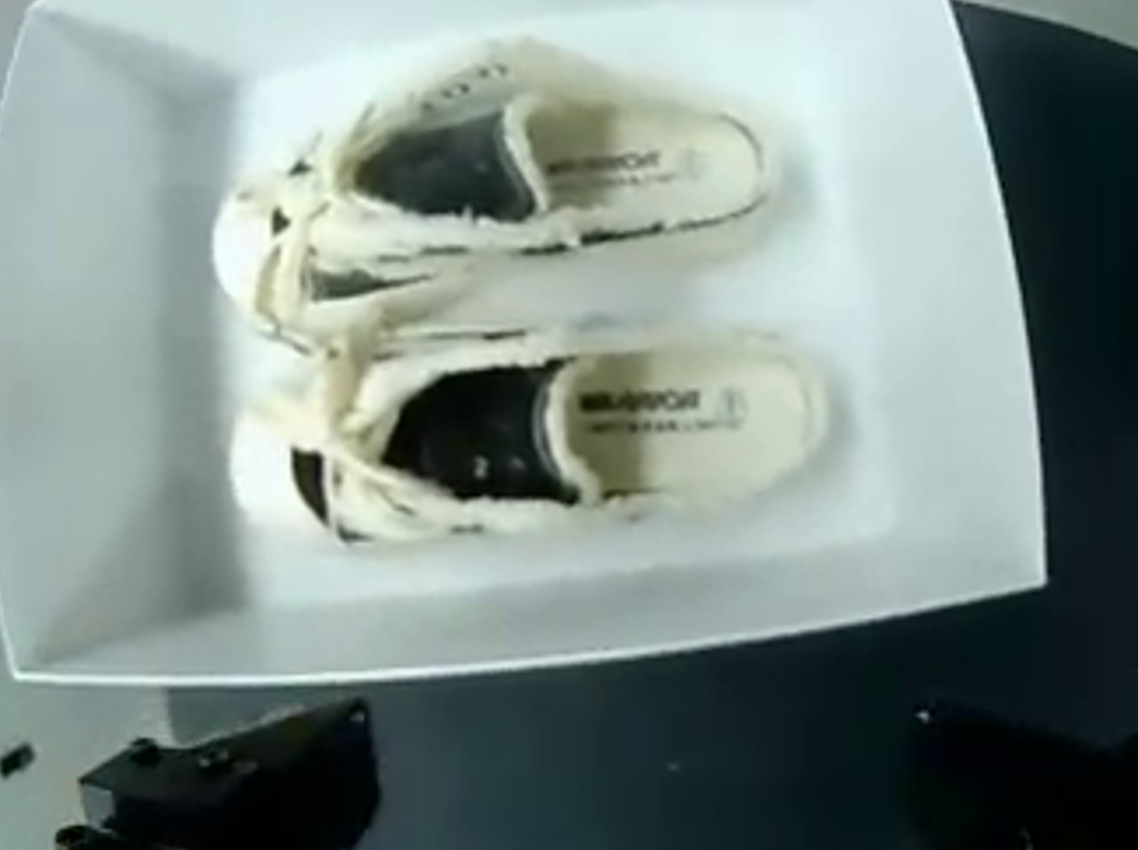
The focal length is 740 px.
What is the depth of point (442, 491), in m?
0.266
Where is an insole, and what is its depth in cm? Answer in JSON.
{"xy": [691, 418], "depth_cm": 31.2}
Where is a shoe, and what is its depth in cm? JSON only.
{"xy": [526, 155], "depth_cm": 25.2}
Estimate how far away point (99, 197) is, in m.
0.276
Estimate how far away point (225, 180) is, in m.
0.336
